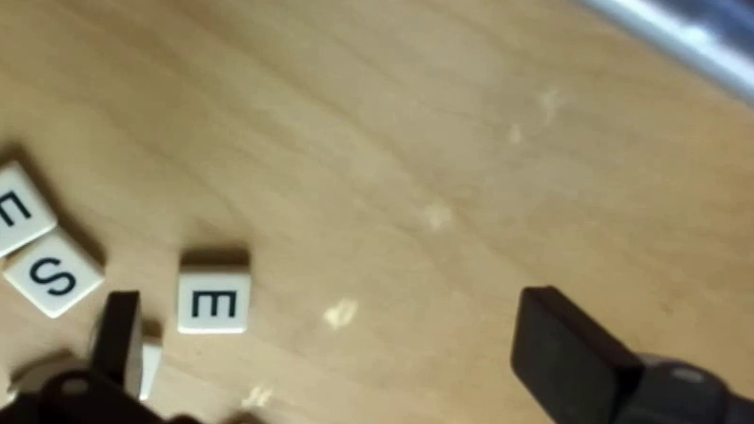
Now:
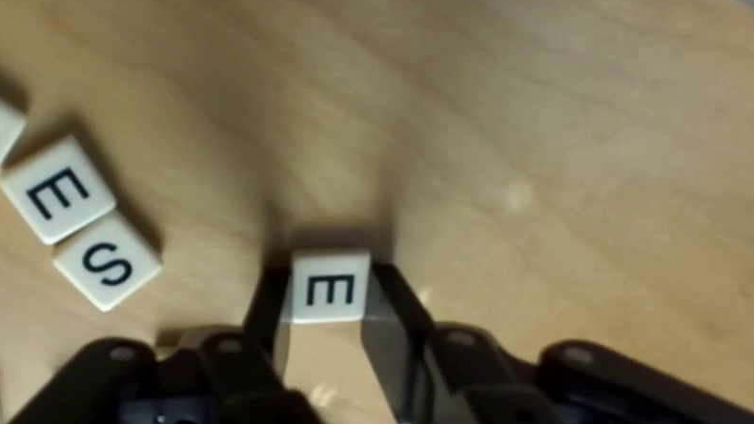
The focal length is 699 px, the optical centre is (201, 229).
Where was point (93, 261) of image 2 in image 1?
[40, 274]
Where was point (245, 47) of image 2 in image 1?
[172, 81]
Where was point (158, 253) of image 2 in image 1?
[101, 267]
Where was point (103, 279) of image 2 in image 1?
[49, 290]
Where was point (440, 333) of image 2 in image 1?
on the gripper
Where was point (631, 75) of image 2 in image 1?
[542, 107]
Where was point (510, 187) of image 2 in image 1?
[430, 208]
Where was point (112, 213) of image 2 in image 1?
[55, 231]
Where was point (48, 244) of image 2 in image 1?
out of view
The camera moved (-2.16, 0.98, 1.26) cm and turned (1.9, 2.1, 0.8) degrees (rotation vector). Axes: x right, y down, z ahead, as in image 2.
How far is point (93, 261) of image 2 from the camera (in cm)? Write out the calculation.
Same point in image 1: (40, 274)
Lens distortion: small
With the camera's turn undone = (40, 274) rotated by (-1.9, -2.1, -0.8) degrees = (13, 300)
Disparity in x = 13 - 93 = -80 px
Pixels from centre = 13 - 201 = -188 px
Depth = (focal length * move right - pixels from centre * move ahead) / disparity = (699 * (-2.16) - (-188) * 1.26) / (-80) = (-1509.84 - (-236.88)) / (-80) = -1272.96 / (-80) = 15.9 cm
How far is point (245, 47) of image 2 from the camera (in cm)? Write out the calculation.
Same point in image 1: (172, 81)
Lens distortion: small
With the camera's turn undone = (172, 81) rotated by (-1.9, -2.1, -0.8) degrees = (145, 105)
Disparity in x = 145 - 245 = -100 px
Pixels from centre = 145 - 201 = -56 px
Depth = (focal length * move right - pixels from centre * move ahead) / disparity = (699 * (-2.16) - (-56) * 1.26) / (-100) = (-1509.84 - (-70.56)) / (-100) = -1439.28 / (-100) = 14.4 cm
